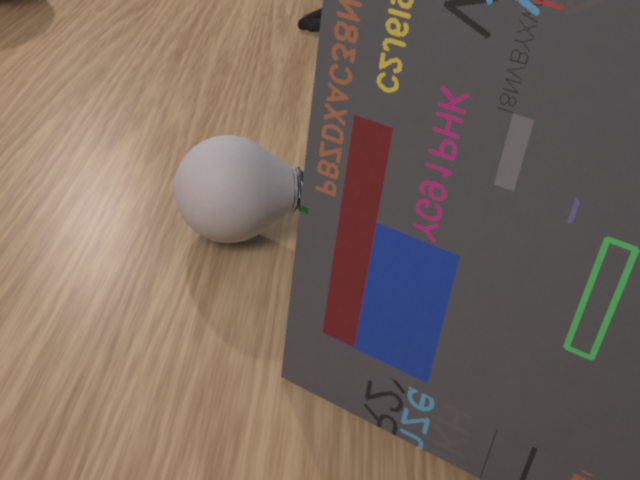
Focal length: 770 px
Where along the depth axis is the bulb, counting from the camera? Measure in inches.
Roughly 8.3 in from the viewpoint.
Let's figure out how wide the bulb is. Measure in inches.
About 1.3 in across.
